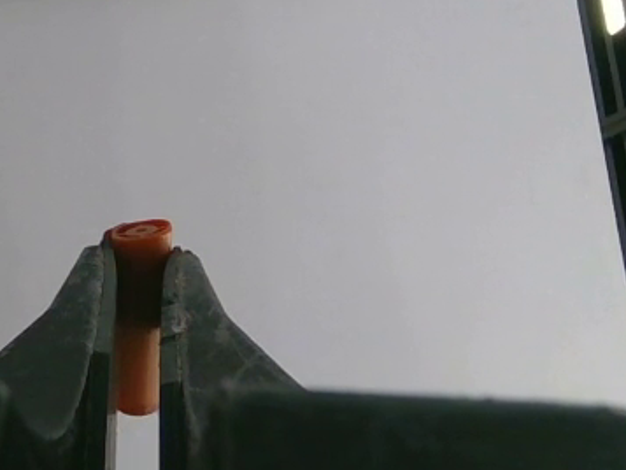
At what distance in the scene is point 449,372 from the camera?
962 millimetres

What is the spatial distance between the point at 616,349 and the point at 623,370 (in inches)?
0.96

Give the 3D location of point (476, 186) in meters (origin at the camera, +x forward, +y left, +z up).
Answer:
(0.991, -0.193, 0.062)

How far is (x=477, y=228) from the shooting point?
98.6 centimetres

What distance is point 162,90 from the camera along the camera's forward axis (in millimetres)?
950

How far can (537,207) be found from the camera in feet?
3.277

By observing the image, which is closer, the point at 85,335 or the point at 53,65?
the point at 85,335

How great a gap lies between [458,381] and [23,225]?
557mm

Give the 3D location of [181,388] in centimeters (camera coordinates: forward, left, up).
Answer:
(7.7, 1.3, -1.6)

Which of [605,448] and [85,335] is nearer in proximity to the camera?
[605,448]

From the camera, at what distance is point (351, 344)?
3.117 ft

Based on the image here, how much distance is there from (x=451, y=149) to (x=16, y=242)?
0.555 meters

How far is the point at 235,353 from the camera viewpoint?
9.0 cm

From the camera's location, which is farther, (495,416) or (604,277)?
(604,277)

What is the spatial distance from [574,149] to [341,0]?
1.118 feet

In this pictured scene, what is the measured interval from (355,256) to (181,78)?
0.312 metres

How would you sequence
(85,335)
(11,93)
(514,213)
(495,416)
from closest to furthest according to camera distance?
1. (495,416)
2. (85,335)
3. (11,93)
4. (514,213)

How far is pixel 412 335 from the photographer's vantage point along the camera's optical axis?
0.961 metres

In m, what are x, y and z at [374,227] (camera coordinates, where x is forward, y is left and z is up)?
(0.969, -0.070, 0.011)

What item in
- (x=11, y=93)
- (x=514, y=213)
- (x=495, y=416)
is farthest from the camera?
(x=514, y=213)

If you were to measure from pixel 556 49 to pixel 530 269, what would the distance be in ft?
0.920

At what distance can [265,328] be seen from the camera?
3.078 ft

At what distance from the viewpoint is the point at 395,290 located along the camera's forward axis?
0.964 m
